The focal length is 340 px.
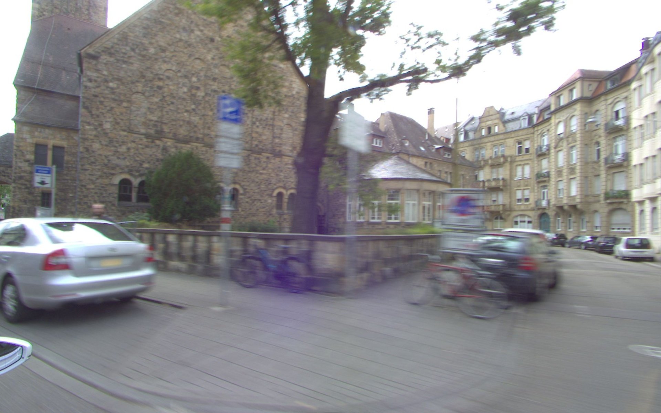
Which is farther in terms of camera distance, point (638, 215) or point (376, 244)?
point (638, 215)

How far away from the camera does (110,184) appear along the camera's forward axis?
2044 centimetres

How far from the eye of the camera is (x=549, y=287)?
31.2 ft

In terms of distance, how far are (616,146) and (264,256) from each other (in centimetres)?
4435

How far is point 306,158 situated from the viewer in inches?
481

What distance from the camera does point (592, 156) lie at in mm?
39033

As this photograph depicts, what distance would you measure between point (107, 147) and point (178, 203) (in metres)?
5.50

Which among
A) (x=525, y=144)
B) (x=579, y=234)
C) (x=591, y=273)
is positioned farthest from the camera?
(x=525, y=144)

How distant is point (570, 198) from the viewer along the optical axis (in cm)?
4073

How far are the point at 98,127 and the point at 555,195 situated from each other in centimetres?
4851

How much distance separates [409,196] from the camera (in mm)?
27652

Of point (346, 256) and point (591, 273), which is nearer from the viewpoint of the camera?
point (346, 256)

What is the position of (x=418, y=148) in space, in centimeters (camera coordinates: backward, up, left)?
(-3936, 722, -1020)

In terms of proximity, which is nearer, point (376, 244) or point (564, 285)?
point (376, 244)

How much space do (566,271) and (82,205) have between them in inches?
979

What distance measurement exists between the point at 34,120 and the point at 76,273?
22035mm

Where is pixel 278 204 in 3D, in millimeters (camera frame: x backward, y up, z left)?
(-27281, 659, 4209)

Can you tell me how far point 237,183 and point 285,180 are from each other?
396 centimetres

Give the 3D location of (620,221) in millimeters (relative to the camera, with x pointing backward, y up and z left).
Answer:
(-35552, -905, -30460)

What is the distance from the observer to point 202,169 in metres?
21.2

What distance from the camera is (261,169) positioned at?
1024 inches

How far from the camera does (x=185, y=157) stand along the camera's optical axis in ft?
68.9

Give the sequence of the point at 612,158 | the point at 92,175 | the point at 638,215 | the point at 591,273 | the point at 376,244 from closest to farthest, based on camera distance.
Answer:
the point at 376,244, the point at 591,273, the point at 92,175, the point at 638,215, the point at 612,158
